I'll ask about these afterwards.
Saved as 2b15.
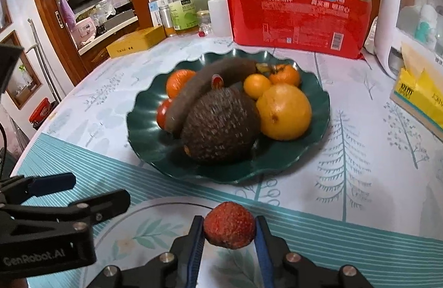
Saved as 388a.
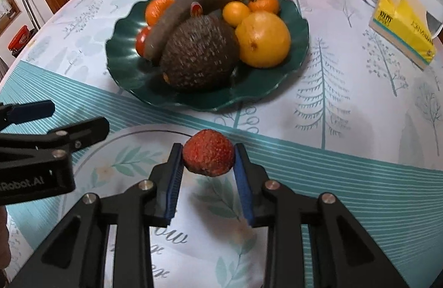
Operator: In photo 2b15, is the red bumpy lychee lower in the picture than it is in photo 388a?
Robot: yes
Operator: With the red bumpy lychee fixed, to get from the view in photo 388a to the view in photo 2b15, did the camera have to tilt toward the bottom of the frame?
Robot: no
